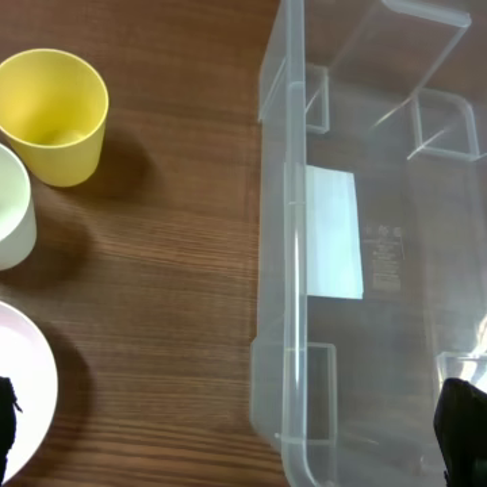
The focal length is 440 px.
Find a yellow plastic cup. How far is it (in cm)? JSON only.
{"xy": [48, 100], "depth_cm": 33.4}
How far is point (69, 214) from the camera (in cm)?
35.0
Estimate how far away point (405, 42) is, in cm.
37.6
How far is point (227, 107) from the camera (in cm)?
41.5
